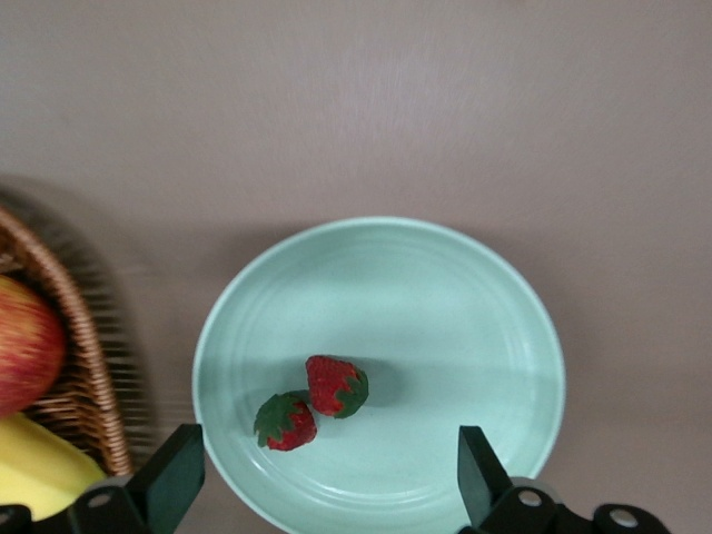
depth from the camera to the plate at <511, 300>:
0.227 m
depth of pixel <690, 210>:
0.228 m
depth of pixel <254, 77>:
0.219 m
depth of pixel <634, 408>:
0.255 m
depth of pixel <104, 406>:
0.223 m
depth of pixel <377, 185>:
0.230 m
